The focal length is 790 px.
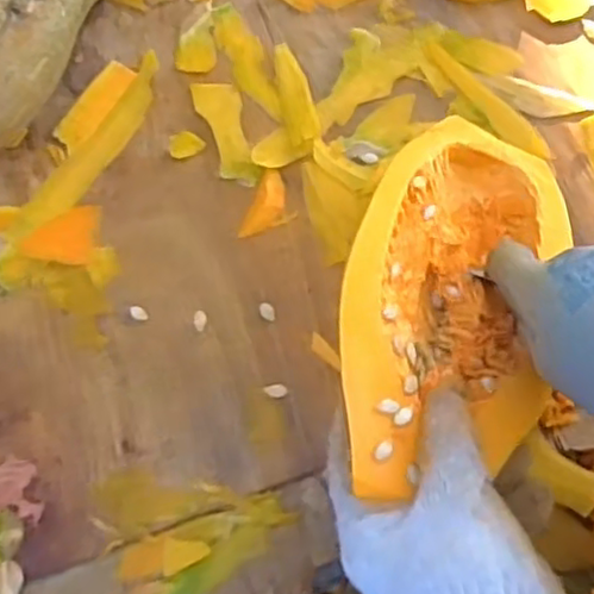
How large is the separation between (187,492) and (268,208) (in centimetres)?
17.6

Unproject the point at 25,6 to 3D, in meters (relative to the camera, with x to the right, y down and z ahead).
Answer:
(-0.160, -0.171, 0.459)

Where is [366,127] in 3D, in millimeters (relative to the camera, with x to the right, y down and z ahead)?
(47, -115, 527)

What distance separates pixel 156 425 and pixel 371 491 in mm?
146

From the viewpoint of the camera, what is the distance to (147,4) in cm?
57.5

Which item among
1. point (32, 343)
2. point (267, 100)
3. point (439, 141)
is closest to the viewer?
point (439, 141)

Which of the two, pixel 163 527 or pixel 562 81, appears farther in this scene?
pixel 562 81

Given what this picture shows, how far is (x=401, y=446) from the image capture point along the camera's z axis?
38.3cm

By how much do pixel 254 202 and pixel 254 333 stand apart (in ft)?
0.291

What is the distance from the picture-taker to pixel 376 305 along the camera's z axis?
1.318 ft

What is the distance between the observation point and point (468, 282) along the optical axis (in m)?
0.420

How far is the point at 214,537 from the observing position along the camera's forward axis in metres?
0.450

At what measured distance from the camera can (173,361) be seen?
0.480 meters

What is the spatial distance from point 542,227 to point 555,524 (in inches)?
6.75

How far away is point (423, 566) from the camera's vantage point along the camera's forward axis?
0.350 m

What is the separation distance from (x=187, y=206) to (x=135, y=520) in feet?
0.620

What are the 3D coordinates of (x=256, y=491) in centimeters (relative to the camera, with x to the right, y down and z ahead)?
(-2.1, 10.3, 45.5)

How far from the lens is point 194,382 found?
47.5 cm

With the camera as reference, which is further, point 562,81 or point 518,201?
point 562,81

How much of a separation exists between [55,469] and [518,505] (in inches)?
9.78

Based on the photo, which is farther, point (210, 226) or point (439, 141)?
point (210, 226)

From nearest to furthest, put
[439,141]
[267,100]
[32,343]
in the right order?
[439,141]
[32,343]
[267,100]

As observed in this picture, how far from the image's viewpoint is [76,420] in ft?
1.548
